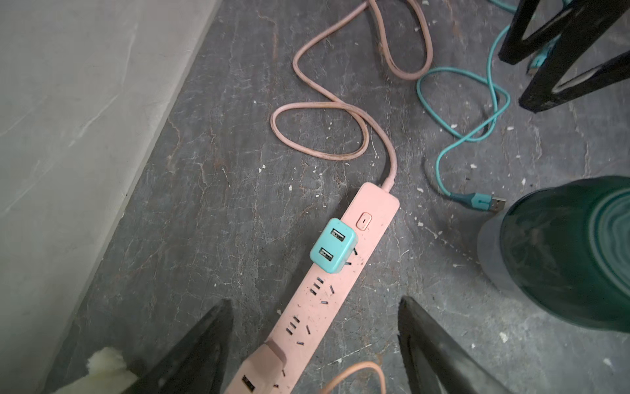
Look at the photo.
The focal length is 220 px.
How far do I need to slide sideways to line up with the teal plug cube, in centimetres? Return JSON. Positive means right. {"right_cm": 1.8}
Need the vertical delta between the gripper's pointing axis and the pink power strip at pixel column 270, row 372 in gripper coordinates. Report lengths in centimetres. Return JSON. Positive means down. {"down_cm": 12.0}
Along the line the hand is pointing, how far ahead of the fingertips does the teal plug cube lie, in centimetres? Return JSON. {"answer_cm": 8.3}
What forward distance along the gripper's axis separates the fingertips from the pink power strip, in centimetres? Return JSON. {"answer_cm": 3.5}
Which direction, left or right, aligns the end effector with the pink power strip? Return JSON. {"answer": "left"}
